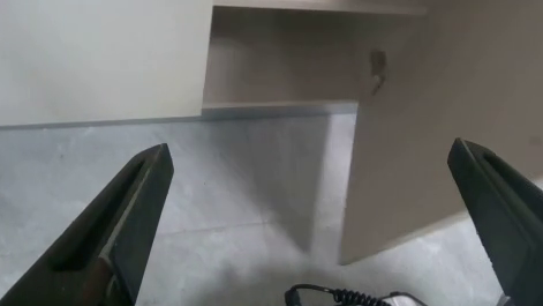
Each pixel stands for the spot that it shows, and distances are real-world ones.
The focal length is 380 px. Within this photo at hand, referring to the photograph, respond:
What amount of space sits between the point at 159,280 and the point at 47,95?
1.265 ft

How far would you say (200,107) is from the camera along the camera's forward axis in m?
0.762

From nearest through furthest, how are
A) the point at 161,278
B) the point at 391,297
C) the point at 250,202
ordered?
the point at 391,297
the point at 161,278
the point at 250,202

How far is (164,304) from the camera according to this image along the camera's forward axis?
0.719 metres

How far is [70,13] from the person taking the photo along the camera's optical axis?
1.607 feet

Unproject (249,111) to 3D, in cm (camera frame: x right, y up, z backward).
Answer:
(-5.1, 9.7, -89.8)

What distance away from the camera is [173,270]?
748 mm

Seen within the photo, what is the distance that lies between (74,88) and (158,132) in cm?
24.6

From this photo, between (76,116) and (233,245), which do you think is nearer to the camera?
(76,116)

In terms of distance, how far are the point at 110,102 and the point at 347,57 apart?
0.541 m

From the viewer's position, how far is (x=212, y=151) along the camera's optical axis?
0.870 m

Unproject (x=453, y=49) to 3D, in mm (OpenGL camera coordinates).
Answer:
(291, 166, -598)

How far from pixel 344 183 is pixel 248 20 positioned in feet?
1.453

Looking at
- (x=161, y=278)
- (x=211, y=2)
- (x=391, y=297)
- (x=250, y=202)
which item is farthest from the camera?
(x=250, y=202)

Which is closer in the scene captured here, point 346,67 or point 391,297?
point 391,297

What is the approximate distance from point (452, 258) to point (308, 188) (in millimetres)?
406

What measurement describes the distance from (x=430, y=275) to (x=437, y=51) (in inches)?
21.11

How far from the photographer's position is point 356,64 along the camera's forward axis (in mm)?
884

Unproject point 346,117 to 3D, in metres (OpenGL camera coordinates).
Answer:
(0.200, 0.095, -1.008)

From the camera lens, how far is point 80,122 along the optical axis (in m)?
0.804

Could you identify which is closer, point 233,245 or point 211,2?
point 211,2

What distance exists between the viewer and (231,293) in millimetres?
756

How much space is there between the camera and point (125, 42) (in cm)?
55.6
